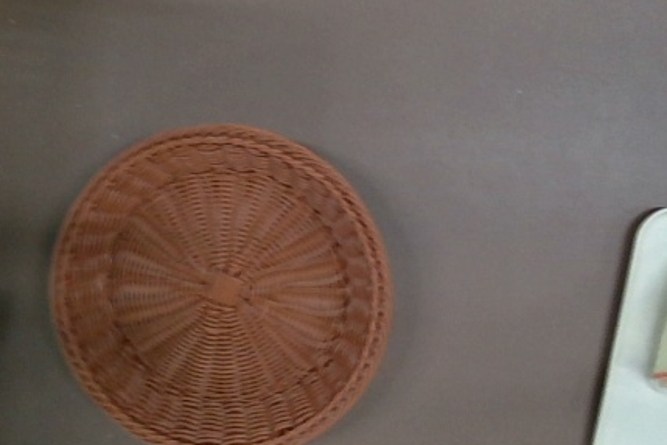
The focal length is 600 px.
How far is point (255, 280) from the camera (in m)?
0.555
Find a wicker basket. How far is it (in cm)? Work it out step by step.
Location: (224, 279)
Endpoints: (52, 293), (391, 293)
Size in pixels = 391 - 52 = 339 px
Real size ≈ 29.0 cm
Distance = focal length * real size / size in pixels = 600 * 29.0 / 339 = 51.3 cm
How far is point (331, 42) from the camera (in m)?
0.545
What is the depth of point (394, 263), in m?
0.566
